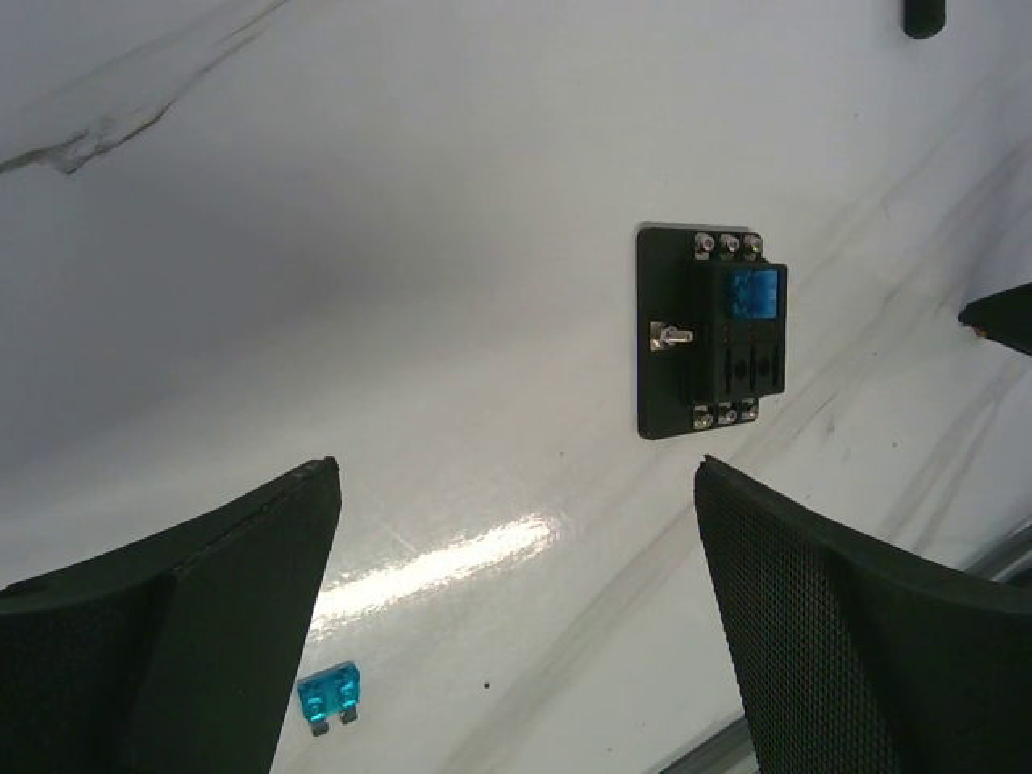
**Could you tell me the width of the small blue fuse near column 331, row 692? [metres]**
0.019 metres.

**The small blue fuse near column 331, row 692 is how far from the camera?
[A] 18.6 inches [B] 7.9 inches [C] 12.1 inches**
B

